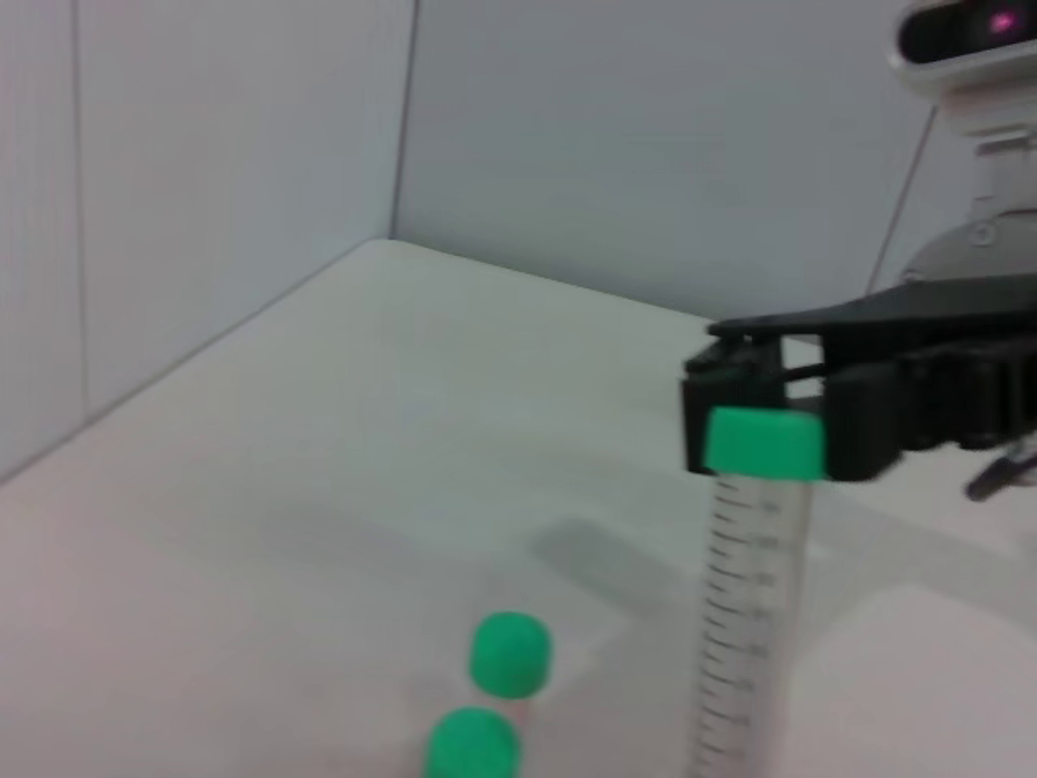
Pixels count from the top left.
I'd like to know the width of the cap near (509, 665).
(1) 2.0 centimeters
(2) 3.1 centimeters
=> 1
